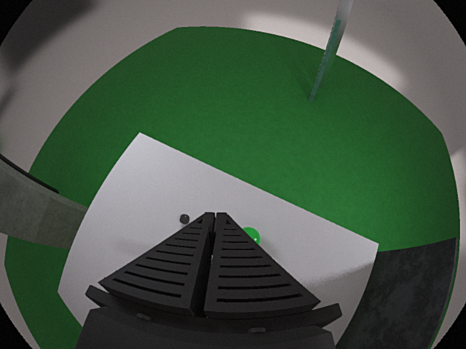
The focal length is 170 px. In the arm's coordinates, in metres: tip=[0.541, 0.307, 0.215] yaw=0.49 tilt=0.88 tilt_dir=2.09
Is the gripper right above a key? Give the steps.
Key: pixel (184, 219)
Spot straight below the gripper: (232, 240)
Gap right in the picture ≈ -0.121 m
Gap up in the picture ≈ 0.044 m
Picture right, in the arm's axes = (cos(yaw), sin(yaw)) = (cos(0.49), sin(0.49)) = (0.882, 0.471)
Picture up, in the arm's axes = (-sin(yaw), cos(yaw)) = (-0.471, 0.882)
Move = gap right * picture right + gap up * picture up = -0.121 * (0.882, 0.471) + 0.044 * (-0.471, 0.882) = (-0.127, -0.018) m
Target = tip + move = (0.541, 0.307) + (-0.127, -0.018) = (0.414, 0.289) m
Distance to move = sqrt((-0.127)^2 + (-0.018)^2) = 0.128 m
Lined up (within 0.02 m)? 0.128 >= 0.02, so no
